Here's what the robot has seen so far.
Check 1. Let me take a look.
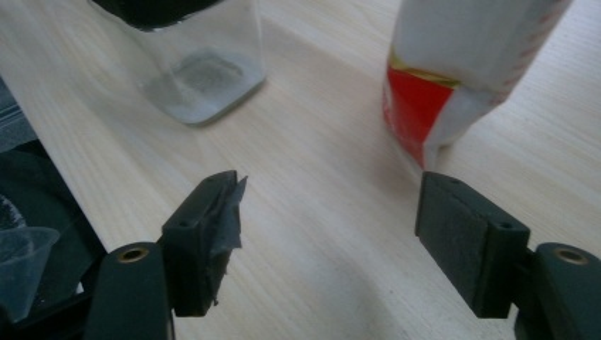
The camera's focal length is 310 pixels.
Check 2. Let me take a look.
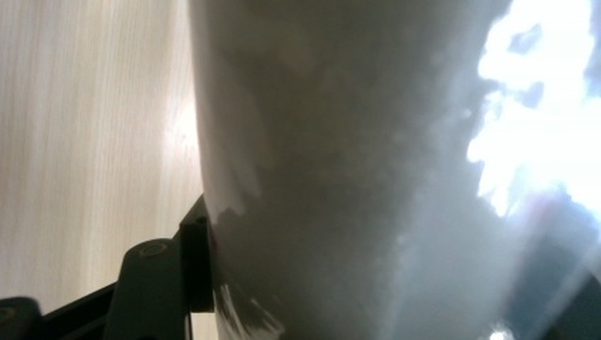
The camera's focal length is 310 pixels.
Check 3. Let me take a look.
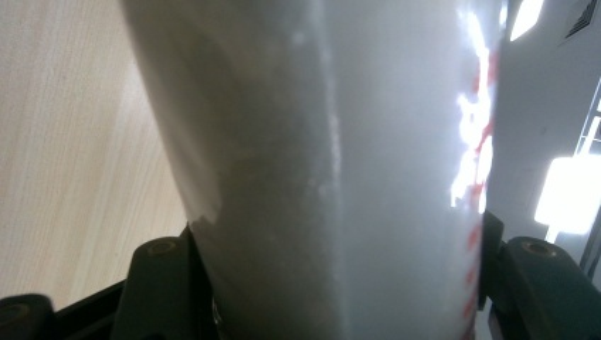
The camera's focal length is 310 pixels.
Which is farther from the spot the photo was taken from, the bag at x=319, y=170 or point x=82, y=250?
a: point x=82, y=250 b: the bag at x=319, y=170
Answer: a: point x=82, y=250
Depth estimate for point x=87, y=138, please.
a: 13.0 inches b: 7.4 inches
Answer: b: 7.4 inches
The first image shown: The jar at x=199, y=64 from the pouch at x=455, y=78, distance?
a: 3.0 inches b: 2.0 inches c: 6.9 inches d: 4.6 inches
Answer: c: 6.9 inches
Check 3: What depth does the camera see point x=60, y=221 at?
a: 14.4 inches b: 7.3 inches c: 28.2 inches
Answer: b: 7.3 inches
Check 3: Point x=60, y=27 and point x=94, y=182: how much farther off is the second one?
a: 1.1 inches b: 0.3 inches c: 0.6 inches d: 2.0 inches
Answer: d: 2.0 inches
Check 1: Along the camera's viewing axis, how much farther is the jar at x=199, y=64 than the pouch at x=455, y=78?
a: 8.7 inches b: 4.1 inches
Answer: b: 4.1 inches
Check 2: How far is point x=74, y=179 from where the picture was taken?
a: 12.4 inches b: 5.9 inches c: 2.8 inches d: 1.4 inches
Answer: b: 5.9 inches
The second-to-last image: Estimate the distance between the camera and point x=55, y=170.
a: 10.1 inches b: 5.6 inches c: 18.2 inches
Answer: b: 5.6 inches
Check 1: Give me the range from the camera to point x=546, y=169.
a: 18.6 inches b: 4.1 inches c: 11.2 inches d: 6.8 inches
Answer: d: 6.8 inches
